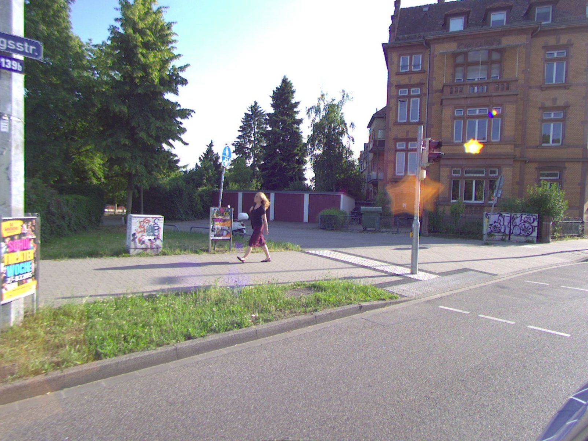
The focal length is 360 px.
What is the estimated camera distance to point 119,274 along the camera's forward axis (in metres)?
6.83

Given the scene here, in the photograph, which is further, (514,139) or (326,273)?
(514,139)

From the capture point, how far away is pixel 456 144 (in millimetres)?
23357

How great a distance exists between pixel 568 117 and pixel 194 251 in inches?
972

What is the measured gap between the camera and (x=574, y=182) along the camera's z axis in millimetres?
22887

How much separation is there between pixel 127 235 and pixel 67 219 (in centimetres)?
595

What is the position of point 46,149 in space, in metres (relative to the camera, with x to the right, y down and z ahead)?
(-10.74, -2.96, 15.60)

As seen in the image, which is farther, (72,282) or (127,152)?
(127,152)

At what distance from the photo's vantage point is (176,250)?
378 inches

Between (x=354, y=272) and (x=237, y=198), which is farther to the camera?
(x=237, y=198)

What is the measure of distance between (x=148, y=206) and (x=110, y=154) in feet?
34.5

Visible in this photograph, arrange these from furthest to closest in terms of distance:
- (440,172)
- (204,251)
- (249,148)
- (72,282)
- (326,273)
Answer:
(249,148) > (440,172) > (204,251) > (326,273) > (72,282)

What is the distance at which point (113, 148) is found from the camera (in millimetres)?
15836

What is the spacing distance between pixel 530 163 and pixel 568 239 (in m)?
6.59

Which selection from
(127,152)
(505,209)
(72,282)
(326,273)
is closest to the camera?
(72,282)

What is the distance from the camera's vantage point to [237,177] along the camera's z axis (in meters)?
37.8

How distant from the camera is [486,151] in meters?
22.8

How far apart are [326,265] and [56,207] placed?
31.3 feet

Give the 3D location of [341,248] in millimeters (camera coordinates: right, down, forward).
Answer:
(1606, 899, 12425)

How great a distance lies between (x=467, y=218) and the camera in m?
19.7

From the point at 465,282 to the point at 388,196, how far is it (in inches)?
740

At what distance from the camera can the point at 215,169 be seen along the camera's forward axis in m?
68.7

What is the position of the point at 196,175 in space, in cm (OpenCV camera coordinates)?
(-1710, -763, 6386)
